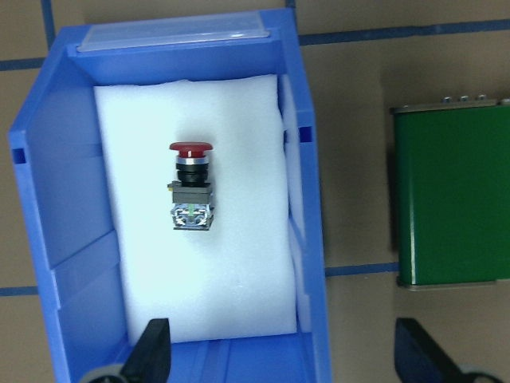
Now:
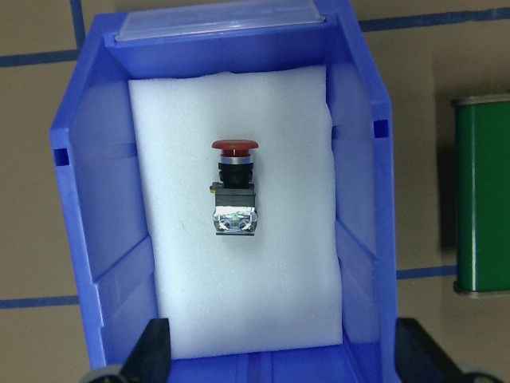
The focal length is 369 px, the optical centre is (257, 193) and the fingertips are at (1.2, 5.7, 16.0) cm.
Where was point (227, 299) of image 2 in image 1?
[188, 289]
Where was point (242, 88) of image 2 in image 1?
[199, 95]
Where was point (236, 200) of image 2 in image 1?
[191, 198]
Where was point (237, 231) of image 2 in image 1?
[192, 226]
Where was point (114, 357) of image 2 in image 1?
[72, 338]
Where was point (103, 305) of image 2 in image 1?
[60, 289]
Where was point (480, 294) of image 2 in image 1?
[418, 287]
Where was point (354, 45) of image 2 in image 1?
[290, 58]
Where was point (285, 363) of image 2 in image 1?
[242, 350]
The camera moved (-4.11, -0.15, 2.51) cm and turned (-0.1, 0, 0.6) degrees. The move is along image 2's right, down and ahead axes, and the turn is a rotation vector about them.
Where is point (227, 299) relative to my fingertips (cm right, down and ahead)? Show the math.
Match in image 1: (188, 289)
Lens distortion: small
With the camera's turn undone = (188, 289) rotated by (0.1, 0, -0.6) degrees = (189, 289)
Disparity in x = 189 − 227 = -38 px
Pixels from centre = 189 − 257 = -68 px
Depth = (focal length × move right − pixels from centre × move ahead) ÷ disparity = (369 × (-4.11) − (-68) × 2.51) ÷ (-38) = (-1516.59 − (-170.68)) ÷ (-38) = -1345.91 ÷ (-38) = 35.4 cm
Right of the camera = (x − centre x) × depth ÷ focal length = (227 − 257) × 35.4 ÷ 369 = -2.9 cm
Down from the camera = (y − centre y) × depth ÷ focal length = (299 − 193) × 35.4 ÷ 369 = 10.2 cm
Offset = (right, down, depth) − fingertips = (-2.9, 10.2, 35.4) − (1.2, 5.7, 16.0) = (-4.1, 4.5, 19.4) cm
Between the fingers? no
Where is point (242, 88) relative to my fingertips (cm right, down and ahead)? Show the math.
Match in image 1: (199, 95)
Lens distortion: small
With the camera's turn undone = (199, 95) rotated by (0.1, 0, -0.6) degrees = (198, 95)
Disparity in x = 198 − 242 = -44 px
Pixels from centre = 198 − 257 = -59 px
Depth = (focal length × move right − pixels from centre × move ahead) ÷ disparity = (369 × (-4.11) − (-59) × 2.51) ÷ (-44) = (-1516.59 − (-148.09)) ÷ (-44) = -1368.5 ÷ (-44) = 31.1 cm
Right of the camera ≈ -1.2 cm
Down from the camera ≈ -8.7 cm
Offset = (right, down, depth) − fingertips = (-1.2, -8.7, 31.1) − (1.2, 5.7, 16.0) = (-2.4, -14.4, 15.1) cm
Between the fingers? no
